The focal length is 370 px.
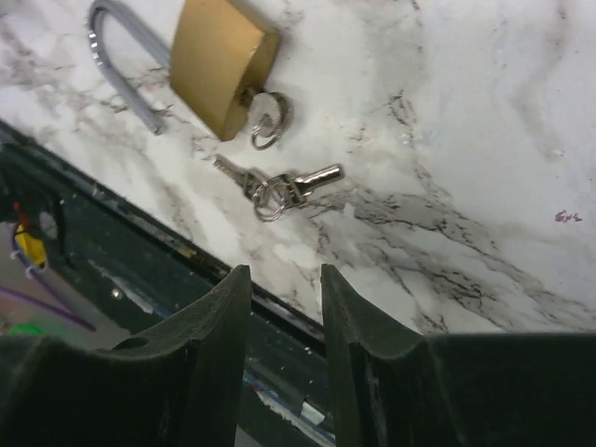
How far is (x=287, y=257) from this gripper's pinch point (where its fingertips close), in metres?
0.054

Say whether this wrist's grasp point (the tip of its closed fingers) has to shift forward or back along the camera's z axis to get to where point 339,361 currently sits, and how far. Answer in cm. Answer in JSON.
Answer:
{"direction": "back", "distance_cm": 5.8}

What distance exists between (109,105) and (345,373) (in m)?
0.244

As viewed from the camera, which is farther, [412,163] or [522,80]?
[412,163]

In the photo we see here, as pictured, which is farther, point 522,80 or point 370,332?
point 522,80

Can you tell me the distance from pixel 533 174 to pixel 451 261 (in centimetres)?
4.6

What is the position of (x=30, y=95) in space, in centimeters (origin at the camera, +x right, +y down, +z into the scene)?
(-22.5, -10.8, 30.0)

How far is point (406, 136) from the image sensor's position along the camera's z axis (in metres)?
0.144

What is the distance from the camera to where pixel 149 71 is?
8.33 inches

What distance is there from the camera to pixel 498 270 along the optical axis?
0.142 m

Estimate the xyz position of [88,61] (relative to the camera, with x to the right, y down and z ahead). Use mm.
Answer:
(-142, -109, 242)

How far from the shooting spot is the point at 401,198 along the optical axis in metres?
0.154

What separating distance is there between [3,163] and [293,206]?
0.359 metres

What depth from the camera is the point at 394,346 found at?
0.225ft

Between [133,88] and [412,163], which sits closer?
[412,163]

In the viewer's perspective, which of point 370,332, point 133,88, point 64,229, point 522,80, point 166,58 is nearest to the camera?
point 370,332

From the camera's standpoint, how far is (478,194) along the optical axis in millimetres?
136

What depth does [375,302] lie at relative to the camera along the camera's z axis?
7.09 inches

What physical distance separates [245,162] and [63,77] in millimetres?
176

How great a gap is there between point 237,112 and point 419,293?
118mm

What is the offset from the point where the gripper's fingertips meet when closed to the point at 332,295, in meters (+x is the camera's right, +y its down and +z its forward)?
(0.016, 0.001, -0.040)

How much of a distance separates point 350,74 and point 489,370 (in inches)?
5.39

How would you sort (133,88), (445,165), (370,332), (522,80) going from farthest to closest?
1. (133,88)
2. (445,165)
3. (522,80)
4. (370,332)

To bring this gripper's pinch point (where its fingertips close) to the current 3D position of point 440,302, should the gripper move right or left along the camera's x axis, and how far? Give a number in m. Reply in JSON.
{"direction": "right", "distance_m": 0.068}

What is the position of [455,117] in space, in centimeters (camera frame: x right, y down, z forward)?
(5.6, -3.9, 13.2)

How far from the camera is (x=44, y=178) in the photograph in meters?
0.347

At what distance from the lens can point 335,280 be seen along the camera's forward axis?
0.122 meters
